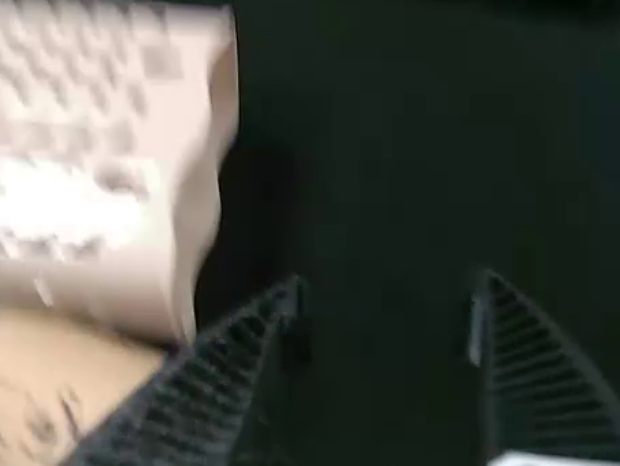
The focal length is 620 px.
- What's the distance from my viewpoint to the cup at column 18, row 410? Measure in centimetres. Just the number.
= 20.3
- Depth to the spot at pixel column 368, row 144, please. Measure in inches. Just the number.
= 12.6
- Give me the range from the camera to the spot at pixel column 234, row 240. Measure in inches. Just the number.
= 11.5
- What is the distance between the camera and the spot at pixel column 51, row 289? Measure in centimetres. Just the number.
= 22.0
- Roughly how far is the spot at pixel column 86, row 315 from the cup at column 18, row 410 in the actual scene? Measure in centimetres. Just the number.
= 3.7
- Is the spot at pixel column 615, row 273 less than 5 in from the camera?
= no
